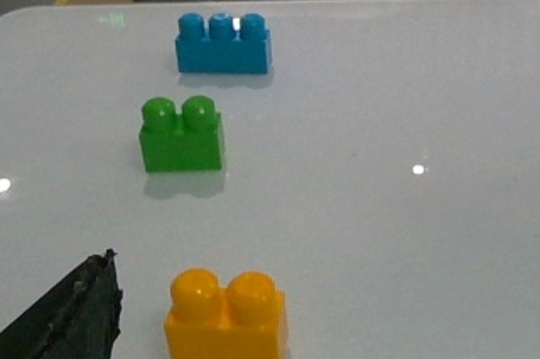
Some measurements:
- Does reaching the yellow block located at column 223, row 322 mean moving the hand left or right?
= left
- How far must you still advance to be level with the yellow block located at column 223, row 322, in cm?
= 18.1
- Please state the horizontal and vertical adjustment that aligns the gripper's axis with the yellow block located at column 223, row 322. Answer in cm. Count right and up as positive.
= -5.7, -21.9
